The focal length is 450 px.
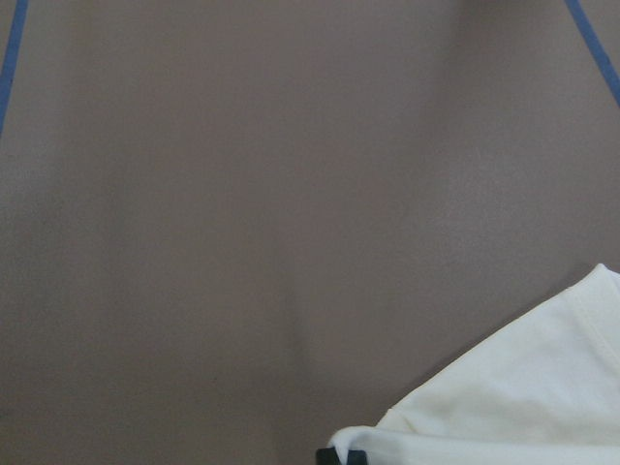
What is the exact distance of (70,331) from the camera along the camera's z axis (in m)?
0.226

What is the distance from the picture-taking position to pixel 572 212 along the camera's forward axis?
0.794 feet

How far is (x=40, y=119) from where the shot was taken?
0.281 metres

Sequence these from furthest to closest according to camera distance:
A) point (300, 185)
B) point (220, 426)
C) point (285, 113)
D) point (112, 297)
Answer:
1. point (285, 113)
2. point (300, 185)
3. point (112, 297)
4. point (220, 426)

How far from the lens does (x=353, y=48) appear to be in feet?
0.974

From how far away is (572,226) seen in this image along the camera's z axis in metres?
0.239

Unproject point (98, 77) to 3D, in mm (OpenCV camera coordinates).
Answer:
(-139, -103, 294)

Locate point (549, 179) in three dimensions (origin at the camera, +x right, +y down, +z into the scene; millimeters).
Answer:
(133, -31, 251)

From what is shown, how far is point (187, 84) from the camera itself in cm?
28.9

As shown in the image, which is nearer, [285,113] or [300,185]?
[300,185]

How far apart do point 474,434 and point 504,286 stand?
0.238ft

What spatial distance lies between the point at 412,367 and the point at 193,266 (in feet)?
0.398

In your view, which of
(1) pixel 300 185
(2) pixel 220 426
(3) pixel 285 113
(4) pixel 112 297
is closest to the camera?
(2) pixel 220 426

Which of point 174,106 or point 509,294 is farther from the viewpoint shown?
point 174,106

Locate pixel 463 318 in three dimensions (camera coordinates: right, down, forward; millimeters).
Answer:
(75, 41, 220)

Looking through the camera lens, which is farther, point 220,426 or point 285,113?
point 285,113

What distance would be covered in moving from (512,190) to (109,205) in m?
0.225

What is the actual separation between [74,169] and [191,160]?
0.228 ft

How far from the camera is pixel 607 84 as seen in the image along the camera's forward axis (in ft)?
0.915

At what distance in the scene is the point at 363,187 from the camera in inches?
9.97

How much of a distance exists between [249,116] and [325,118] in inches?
1.83

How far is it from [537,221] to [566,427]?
10.2cm

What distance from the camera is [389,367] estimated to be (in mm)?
212
